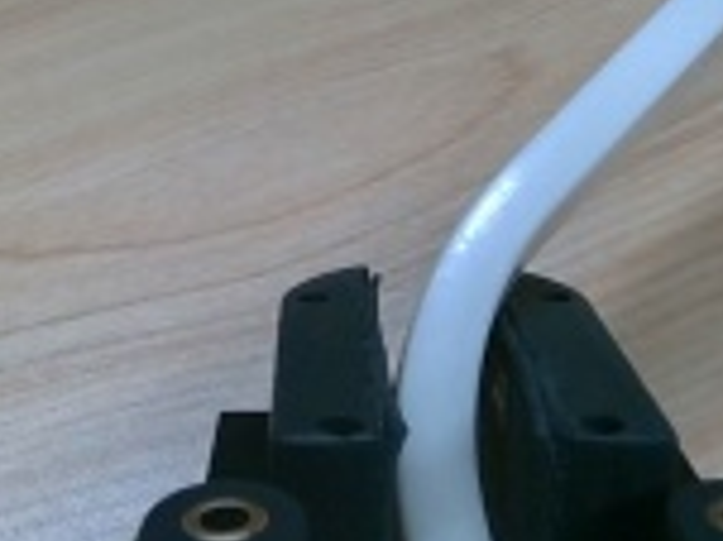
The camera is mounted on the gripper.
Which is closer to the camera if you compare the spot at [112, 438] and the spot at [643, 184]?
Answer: the spot at [112, 438]
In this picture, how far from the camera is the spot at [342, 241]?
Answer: 149 mm
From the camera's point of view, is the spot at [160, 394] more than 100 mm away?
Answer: yes
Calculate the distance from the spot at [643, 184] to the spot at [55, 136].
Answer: 89 mm
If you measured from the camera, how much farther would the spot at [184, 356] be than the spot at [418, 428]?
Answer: 50 mm
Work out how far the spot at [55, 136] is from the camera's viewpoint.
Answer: 159 mm
